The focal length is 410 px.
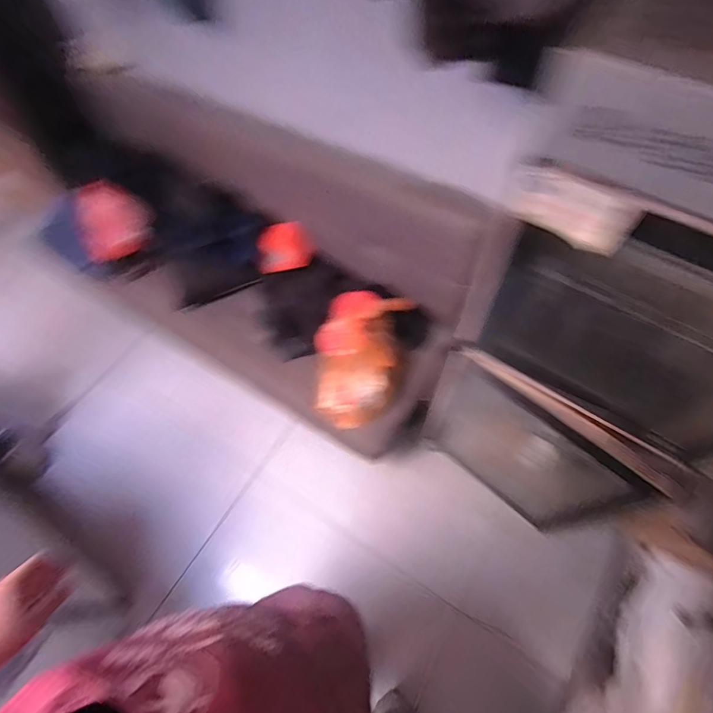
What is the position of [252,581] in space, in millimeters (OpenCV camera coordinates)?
(-363, 784, 1460)

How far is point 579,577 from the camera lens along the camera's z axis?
1.21m

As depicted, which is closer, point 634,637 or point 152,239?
point 634,637

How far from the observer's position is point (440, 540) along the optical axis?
147.3 cm

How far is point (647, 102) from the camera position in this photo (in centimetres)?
36.5

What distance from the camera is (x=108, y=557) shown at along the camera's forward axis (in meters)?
1.46

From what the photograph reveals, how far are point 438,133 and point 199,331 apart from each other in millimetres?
1065

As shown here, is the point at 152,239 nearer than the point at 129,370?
Yes

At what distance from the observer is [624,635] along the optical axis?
3.356 feet

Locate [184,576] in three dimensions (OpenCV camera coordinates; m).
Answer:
(-0.567, 0.724, 1.385)

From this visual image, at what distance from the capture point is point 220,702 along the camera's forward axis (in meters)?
0.30

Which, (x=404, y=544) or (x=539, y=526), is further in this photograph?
(x=404, y=544)

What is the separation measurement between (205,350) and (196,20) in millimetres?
1002

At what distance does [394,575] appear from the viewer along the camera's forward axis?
148.7cm

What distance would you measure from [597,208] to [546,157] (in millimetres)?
81

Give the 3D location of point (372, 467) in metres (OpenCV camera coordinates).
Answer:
(0.062, 0.418, 1.560)

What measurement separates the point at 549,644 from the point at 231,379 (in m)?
1.34

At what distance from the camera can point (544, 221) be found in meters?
0.51

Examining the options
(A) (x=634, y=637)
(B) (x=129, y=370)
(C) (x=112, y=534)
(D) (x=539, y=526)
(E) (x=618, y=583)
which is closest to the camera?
(A) (x=634, y=637)

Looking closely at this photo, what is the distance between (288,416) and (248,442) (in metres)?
0.19

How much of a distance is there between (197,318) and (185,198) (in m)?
0.41

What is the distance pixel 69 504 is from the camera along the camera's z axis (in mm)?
1539

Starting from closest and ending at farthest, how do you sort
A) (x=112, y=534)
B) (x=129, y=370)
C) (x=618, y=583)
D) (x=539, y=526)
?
(x=618, y=583)
(x=539, y=526)
(x=112, y=534)
(x=129, y=370)
